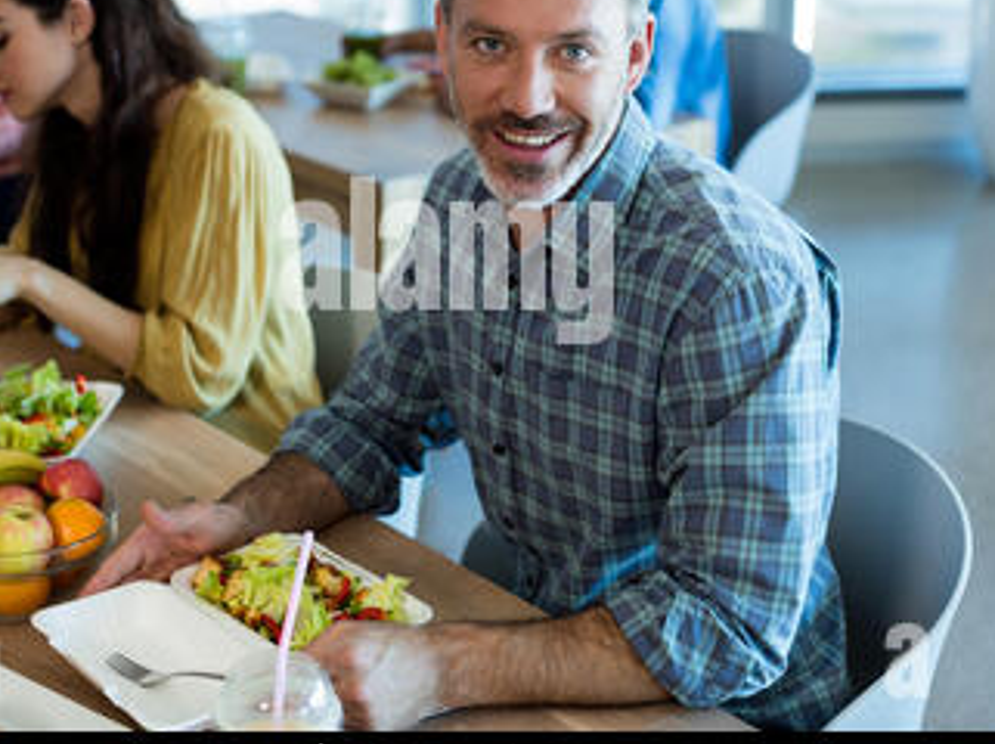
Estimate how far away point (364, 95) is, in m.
3.35
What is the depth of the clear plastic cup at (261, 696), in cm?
110.8
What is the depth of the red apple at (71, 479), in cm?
145.6
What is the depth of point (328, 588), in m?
1.36
